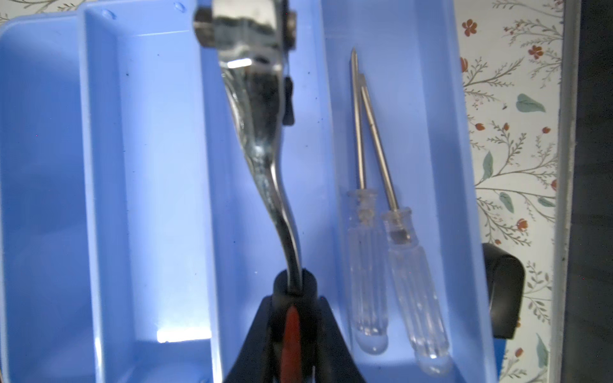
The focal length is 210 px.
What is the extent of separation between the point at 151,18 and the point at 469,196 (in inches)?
8.50

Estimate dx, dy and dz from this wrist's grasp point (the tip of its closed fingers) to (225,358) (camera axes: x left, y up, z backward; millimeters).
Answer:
(31, -24, -4)

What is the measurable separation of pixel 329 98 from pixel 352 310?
0.099 meters

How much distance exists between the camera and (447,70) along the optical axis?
0.104m

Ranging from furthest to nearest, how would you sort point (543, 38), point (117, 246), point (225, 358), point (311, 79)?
1. point (543, 38)
2. point (117, 246)
3. point (311, 79)
4. point (225, 358)

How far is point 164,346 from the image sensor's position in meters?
0.148

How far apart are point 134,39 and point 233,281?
0.574 feet

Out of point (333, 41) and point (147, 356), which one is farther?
point (147, 356)

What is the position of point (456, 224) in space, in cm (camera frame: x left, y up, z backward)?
(-7.9, -1.7, -10.5)

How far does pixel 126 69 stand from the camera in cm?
15.7

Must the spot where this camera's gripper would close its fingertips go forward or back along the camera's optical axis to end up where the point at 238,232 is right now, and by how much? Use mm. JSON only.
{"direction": "forward", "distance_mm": 22}

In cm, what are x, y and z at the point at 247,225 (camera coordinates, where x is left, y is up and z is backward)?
(2.6, -1.9, -11.7)

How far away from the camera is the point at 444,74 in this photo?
106 millimetres

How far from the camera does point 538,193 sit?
22.4cm

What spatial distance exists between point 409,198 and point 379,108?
0.050 meters

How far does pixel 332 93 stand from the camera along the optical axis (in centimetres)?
12.0

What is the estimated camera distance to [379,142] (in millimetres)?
115

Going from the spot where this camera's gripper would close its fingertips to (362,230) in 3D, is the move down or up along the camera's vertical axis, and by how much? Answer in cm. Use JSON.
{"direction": "up", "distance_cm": 3.0}

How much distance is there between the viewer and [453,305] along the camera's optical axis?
0.111 metres

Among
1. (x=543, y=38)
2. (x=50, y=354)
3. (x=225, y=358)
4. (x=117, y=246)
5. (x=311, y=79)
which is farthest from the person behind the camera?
(x=543, y=38)

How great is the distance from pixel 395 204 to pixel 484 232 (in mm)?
188

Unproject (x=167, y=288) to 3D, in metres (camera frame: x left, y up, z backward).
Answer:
(0.090, -0.066, -0.150)

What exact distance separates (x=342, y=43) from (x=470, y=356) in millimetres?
165

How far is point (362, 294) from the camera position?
10.4 centimetres

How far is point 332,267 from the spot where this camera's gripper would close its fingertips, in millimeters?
32

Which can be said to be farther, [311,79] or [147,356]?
[147,356]

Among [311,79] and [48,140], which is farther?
[48,140]
